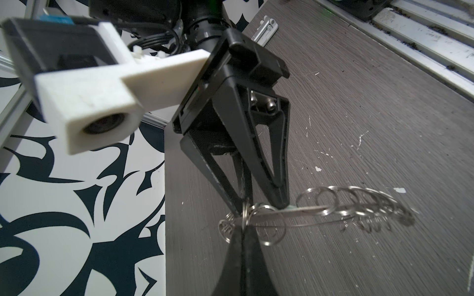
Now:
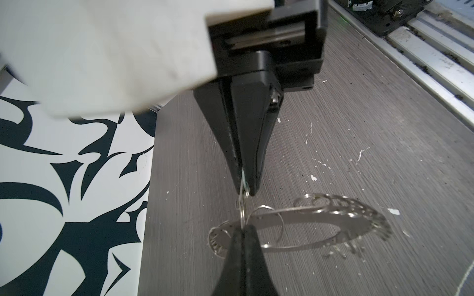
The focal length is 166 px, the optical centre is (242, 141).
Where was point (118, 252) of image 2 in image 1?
[143, 266]
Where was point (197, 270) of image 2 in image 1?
[219, 274]
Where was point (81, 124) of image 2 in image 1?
[96, 150]
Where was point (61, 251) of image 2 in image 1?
[92, 270]
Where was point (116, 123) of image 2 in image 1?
[128, 145]
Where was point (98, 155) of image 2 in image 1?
[115, 176]
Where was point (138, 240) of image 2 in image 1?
[161, 253]
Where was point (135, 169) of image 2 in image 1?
[150, 186]
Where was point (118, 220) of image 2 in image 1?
[140, 235]
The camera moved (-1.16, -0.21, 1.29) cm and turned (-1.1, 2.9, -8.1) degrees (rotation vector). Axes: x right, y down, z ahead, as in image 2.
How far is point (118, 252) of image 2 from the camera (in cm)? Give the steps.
In image 1: (143, 266)
Lens distortion: small, but non-square pixels can throw off triangulation
Depth by eye ≈ 46.2 cm
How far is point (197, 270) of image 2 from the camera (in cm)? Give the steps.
In image 1: (219, 274)
Lens distortion: small, but non-square pixels can throw off triangulation
Depth by eye ≈ 34.9 cm
